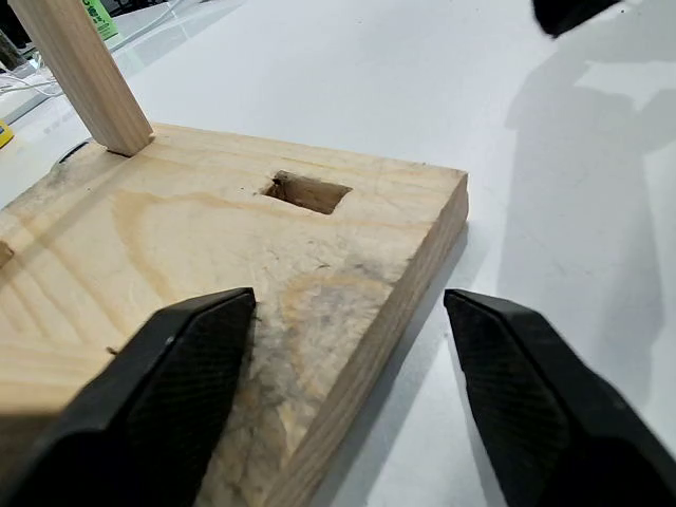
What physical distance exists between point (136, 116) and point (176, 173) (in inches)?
1.96

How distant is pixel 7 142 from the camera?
1.336ft

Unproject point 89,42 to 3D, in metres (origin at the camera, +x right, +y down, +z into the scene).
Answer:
(-0.118, -0.108, 0.146)

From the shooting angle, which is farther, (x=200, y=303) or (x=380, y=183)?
(x=380, y=183)

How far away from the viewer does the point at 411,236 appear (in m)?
0.10

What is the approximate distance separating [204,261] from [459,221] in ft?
0.30

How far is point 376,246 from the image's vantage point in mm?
97

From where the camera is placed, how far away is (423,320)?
105 millimetres

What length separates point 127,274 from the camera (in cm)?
11.4

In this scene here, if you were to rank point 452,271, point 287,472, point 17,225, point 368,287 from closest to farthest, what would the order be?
point 287,472, point 368,287, point 452,271, point 17,225

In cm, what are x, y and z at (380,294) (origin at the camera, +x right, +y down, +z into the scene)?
(1.0, 0.5, 8.7)

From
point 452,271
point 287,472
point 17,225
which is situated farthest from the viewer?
point 17,225

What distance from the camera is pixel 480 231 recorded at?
0.12 metres

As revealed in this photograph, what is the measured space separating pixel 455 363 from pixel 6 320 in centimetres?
15.5

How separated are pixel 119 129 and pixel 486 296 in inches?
7.47

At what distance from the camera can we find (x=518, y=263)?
0.354 ft

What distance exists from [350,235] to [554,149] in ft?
0.32

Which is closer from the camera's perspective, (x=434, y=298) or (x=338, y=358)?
(x=338, y=358)

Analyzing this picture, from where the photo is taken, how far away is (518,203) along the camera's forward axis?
12.3cm

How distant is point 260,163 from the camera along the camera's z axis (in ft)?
0.46

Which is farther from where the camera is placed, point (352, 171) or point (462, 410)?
point (352, 171)

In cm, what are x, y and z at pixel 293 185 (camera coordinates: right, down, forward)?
(-2.1, -3.7, 13.1)

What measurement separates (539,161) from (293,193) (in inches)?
4.02
